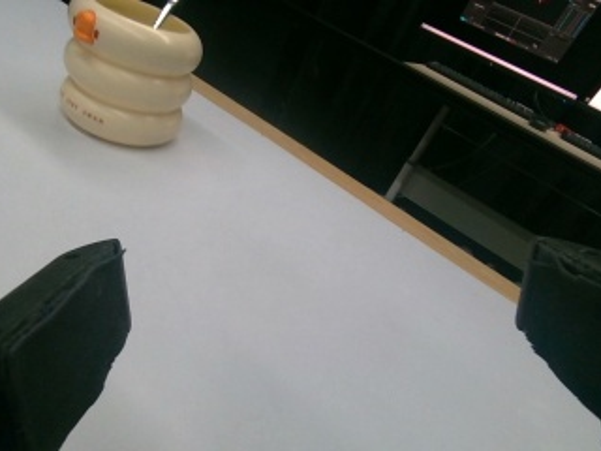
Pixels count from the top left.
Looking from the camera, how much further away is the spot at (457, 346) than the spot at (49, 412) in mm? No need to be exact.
Around 254 millimeters
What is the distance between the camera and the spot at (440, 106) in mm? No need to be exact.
Around 1612 millimeters
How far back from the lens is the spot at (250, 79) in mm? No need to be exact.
Around 1676 millimeters
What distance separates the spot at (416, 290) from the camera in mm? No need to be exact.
Around 354 millimeters
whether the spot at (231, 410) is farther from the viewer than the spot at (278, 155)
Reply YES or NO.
NO
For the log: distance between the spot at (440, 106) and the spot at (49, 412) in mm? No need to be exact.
Around 1731 millimeters
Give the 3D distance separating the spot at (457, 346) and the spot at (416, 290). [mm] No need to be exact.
Around 58 millimeters
